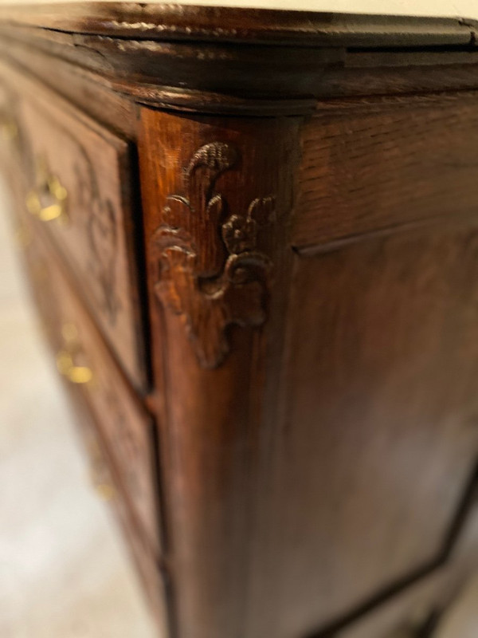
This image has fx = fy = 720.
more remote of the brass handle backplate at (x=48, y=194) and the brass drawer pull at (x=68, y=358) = the brass drawer pull
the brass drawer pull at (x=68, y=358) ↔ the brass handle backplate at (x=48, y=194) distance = 10 inches
